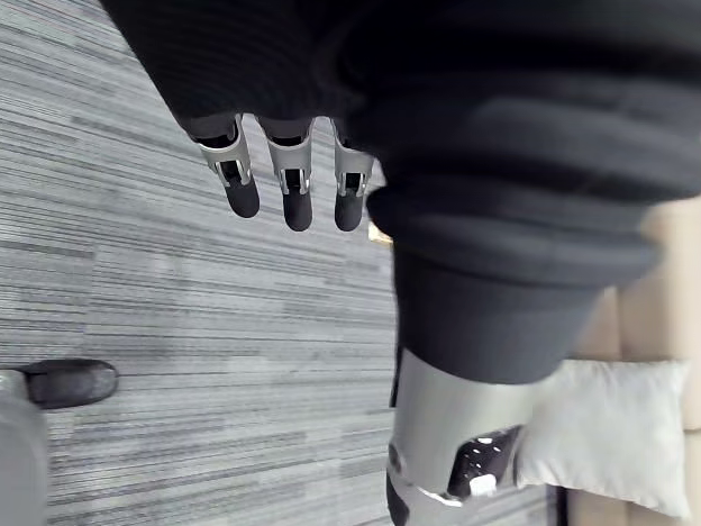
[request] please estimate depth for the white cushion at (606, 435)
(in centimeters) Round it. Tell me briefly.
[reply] The camera is separated from the white cushion at (606, 435) by 93 centimeters.
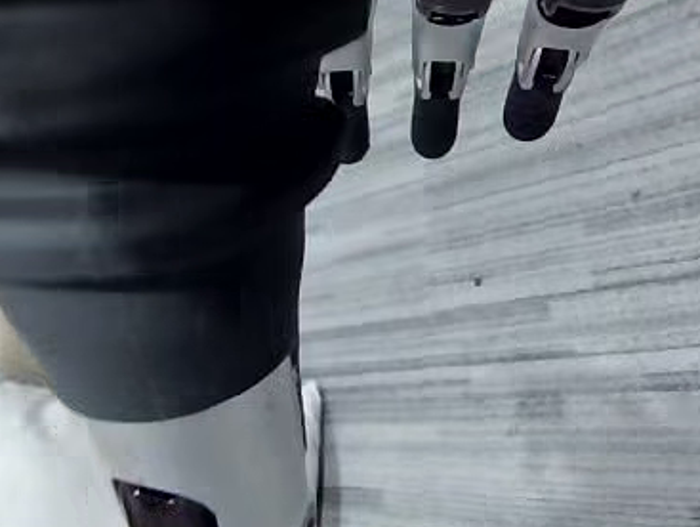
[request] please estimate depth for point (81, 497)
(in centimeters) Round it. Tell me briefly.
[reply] The camera is separated from point (81, 497) by 58 centimeters.
